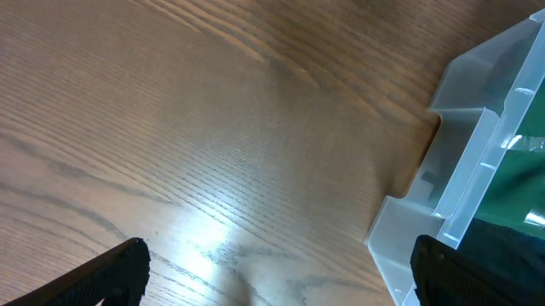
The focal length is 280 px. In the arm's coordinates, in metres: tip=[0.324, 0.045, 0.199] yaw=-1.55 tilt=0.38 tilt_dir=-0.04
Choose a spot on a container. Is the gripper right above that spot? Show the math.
Container: pixel (492, 76)
Where the gripper would land: (267, 169)
Error right in the picture ~ 0.195 m
Error up in the picture ~ 0.092 m
Picture right, in the arm's axes = (cos(yaw), sin(yaw)) = (cos(-1.55), sin(-1.55)) = (0.021, -1.000)
Picture up, in the arm's axes = (-sin(yaw), cos(yaw)) = (1.000, 0.021)
Move = error right * picture right + error up * picture up = 0.195 * (0.021, -1.000) + 0.092 * (1.000, 0.021) = (0.096, -0.193) m
New position = tip + move = (0.324, 0.045) + (0.096, -0.193) = (0.420, -0.148) m
Distance to move = sqrt(0.096**2 + (-0.193)**2) = 0.216 m
Lined up (within 0.02 m)? 0.216 >= 0.02, so no
